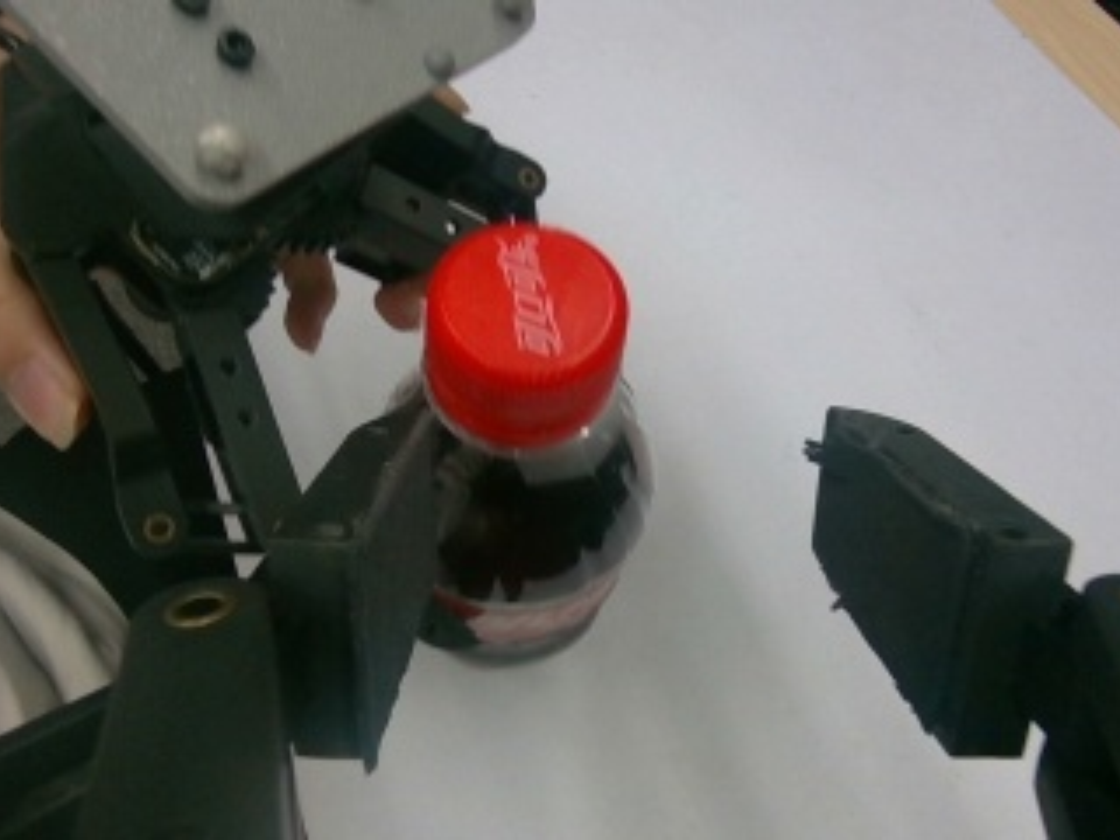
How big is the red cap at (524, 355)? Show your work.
Physical size ≈ 3.5 cm
Opposite edges: (520, 447), (532, 226)
Size in the image = √((532 − 520)² + (447 − 226)²) = 221 px
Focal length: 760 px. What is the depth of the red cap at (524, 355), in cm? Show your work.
Distance = focal length × physical size / size in the image = 760 × 3.5 / 221 = 12.0 cm
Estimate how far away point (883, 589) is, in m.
0.08
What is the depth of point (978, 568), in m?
0.07
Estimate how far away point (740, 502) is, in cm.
30.5
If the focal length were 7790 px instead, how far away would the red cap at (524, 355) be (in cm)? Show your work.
Distance = focal length × physical size / size in the image = 7790 × 3.5 / 221 = 123.4 cm
